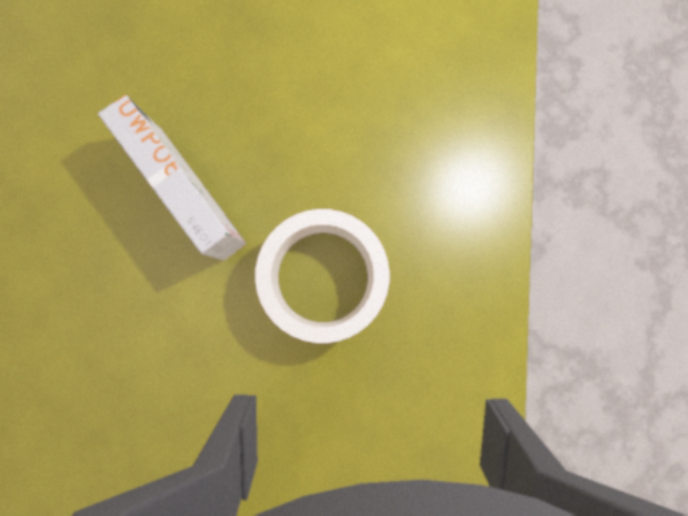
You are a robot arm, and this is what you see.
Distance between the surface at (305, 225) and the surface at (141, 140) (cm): 12.7
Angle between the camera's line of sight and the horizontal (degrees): 85
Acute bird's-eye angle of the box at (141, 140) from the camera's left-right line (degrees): 53
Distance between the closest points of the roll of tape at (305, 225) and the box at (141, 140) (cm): 2.1
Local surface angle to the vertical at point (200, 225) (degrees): 90
